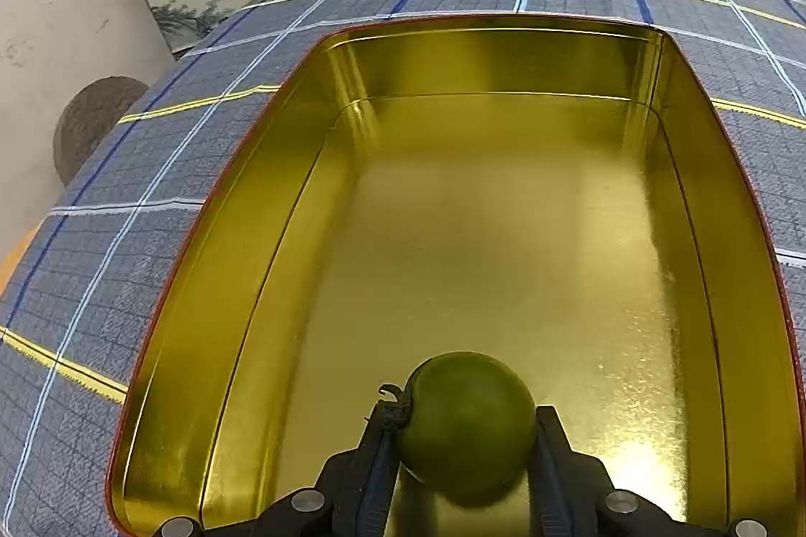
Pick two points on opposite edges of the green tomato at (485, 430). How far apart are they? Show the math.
Physical size ≈ 3.1 cm
Edge pixels: (410, 419), (534, 438)
Apparent size = √((534 − 410)² + (438 − 419)²) = 125 px
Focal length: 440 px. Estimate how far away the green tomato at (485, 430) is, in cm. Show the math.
Depth = focal length × physical size ÷ apparent size = 440 × 3.1 ÷ 125 = 10.9 cm
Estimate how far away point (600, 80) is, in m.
0.204
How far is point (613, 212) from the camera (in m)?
0.173
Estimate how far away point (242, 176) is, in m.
0.147
